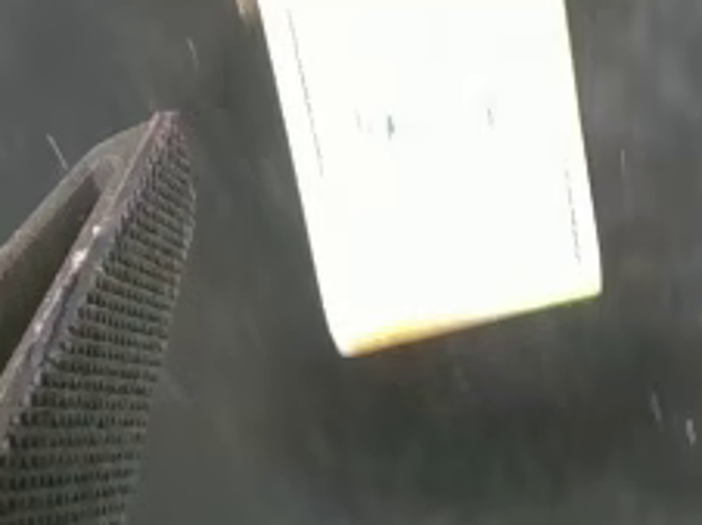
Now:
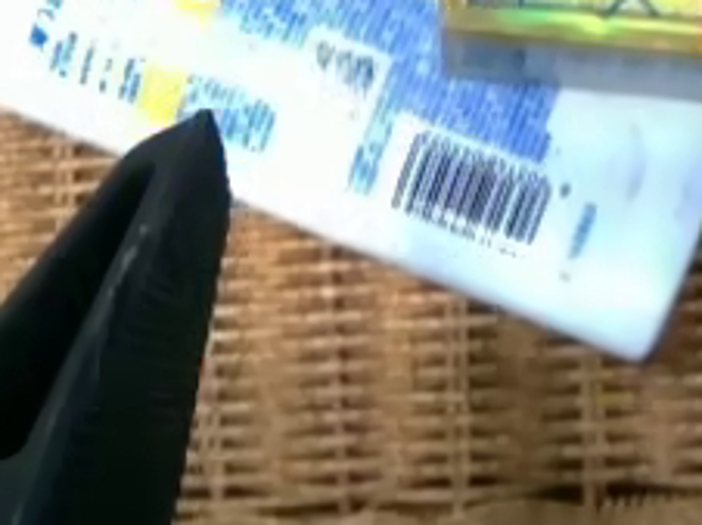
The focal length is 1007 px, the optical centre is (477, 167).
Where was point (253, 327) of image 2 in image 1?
out of view
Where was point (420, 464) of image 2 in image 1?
out of view
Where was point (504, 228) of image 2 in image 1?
out of view
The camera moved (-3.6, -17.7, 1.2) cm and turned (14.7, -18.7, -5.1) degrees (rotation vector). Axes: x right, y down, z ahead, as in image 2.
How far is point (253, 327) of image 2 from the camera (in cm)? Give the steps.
Same point in image 1: out of view, so can't triangulate
Depth by eye ≈ 20.6 cm
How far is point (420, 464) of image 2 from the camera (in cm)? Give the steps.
Same point in image 1: out of view, so can't triangulate
Depth by eye ≈ 20.2 cm
